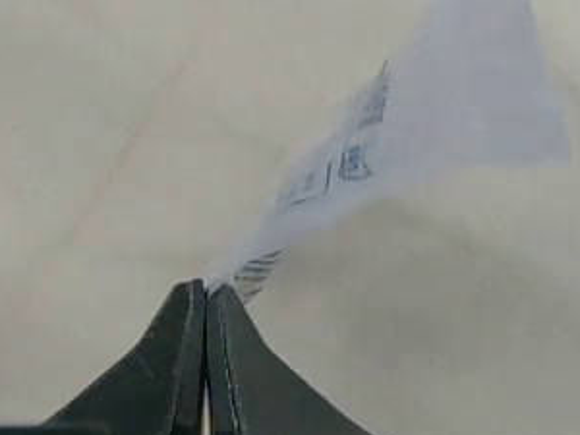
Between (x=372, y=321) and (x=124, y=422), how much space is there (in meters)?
0.213

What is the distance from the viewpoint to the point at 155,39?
0.329 m

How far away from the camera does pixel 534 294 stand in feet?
0.914

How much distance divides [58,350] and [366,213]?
0.136 metres

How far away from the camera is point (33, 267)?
1.037 ft

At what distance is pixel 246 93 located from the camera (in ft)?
1.037

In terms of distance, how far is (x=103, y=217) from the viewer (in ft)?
1.035

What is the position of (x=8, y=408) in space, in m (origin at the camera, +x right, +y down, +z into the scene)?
(-0.116, 0.079, 0.304)

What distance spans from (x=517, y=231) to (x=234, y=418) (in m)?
0.221

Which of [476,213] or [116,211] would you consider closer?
[476,213]

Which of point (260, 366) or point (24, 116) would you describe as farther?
point (24, 116)

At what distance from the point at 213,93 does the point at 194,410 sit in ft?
0.800

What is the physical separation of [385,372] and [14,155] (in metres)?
0.185

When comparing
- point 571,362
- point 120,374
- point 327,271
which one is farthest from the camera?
point 327,271

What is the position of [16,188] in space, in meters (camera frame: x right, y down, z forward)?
(-0.121, -0.013, 0.326)

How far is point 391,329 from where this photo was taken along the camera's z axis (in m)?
0.285

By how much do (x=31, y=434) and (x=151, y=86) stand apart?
0.993ft

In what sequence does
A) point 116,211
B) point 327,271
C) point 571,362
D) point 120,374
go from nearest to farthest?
point 120,374, point 571,362, point 327,271, point 116,211

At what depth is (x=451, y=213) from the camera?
29.0 cm

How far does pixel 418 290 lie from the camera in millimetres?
286

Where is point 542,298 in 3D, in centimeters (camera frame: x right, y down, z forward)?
(8.8, 2.9, 27.8)

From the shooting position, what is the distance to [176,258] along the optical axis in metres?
0.305

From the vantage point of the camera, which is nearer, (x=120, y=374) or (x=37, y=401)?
(x=120, y=374)
